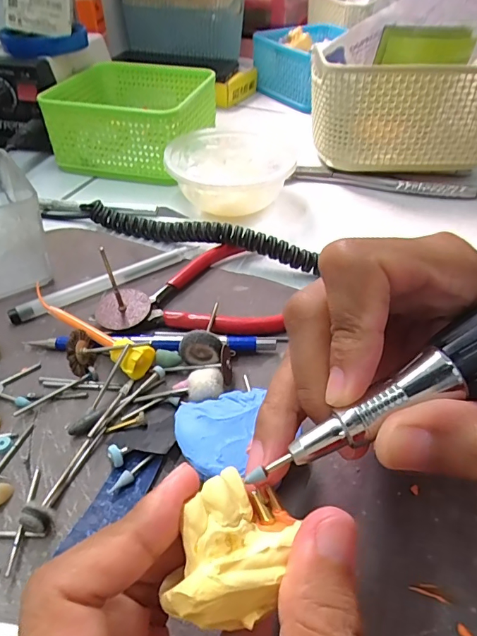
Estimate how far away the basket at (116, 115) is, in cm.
42.4
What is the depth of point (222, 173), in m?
0.346
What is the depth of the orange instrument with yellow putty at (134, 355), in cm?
24.5
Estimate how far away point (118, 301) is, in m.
0.236
